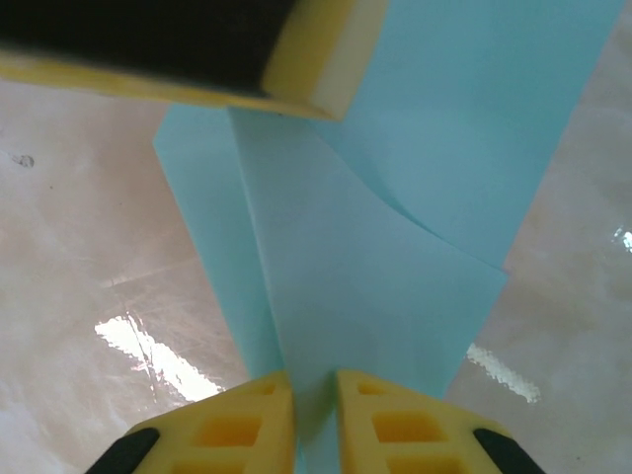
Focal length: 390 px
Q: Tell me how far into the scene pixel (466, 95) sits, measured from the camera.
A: About 9.9 cm
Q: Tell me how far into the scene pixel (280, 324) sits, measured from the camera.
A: About 10.1 cm
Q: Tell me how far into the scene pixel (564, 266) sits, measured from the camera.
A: About 10.0 cm
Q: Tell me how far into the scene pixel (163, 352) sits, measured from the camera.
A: About 10.4 cm
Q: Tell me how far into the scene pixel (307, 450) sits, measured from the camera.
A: About 9.1 cm
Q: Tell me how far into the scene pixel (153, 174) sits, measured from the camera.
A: About 10.4 cm
